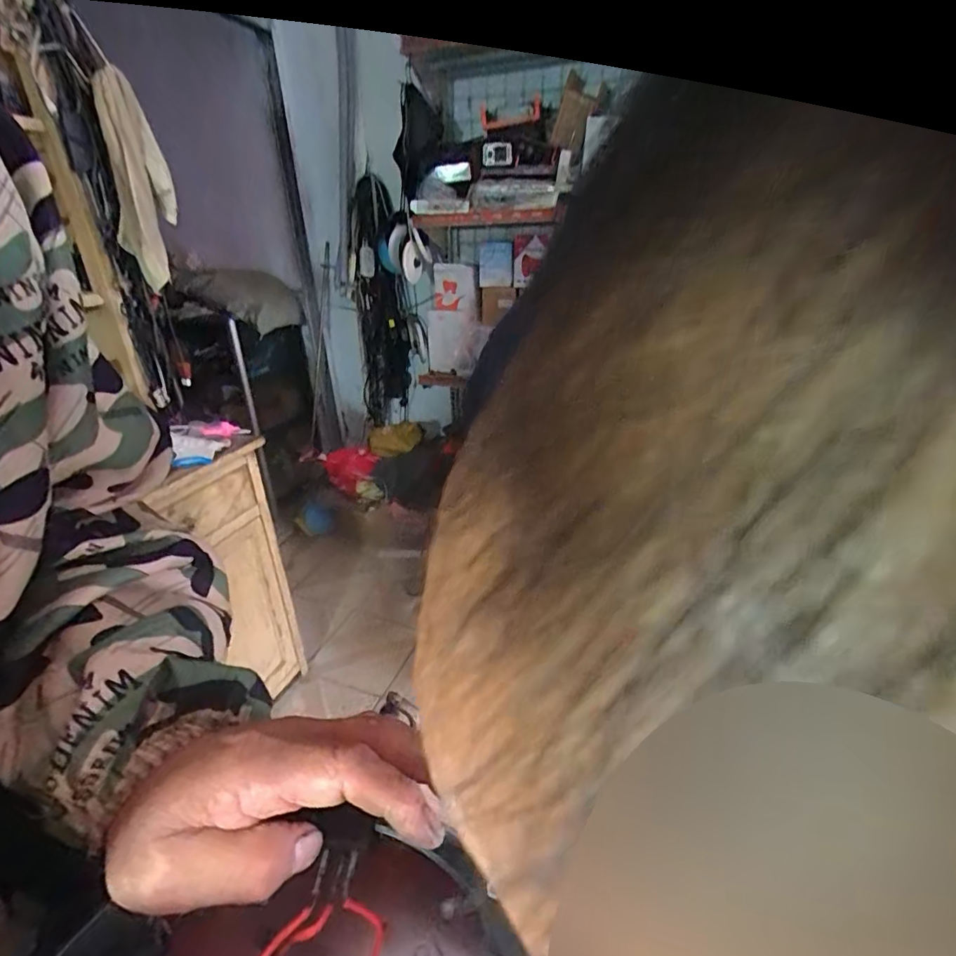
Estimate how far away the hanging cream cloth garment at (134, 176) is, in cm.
108.2
